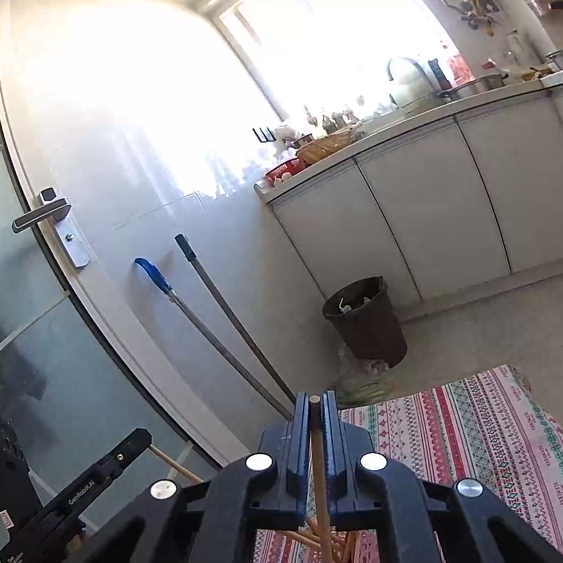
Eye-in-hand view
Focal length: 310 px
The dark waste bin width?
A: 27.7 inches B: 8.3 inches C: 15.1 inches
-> B
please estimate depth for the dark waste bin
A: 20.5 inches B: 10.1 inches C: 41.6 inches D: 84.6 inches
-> C
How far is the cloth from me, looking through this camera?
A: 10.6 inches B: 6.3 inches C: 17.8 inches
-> C
